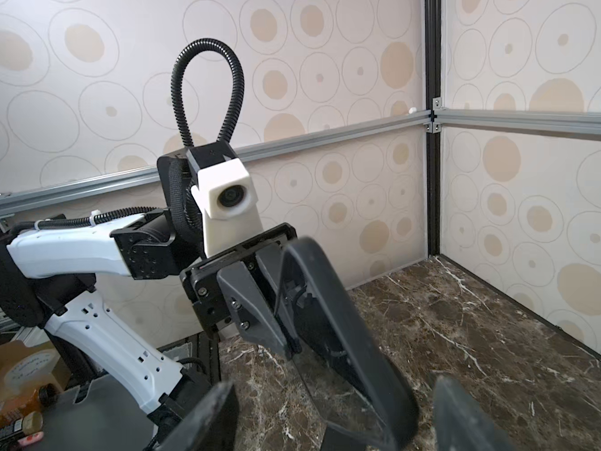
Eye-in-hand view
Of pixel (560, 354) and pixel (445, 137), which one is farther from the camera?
pixel (445, 137)
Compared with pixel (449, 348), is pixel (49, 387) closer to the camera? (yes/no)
no
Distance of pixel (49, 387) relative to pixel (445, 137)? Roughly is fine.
~1143 millimeters
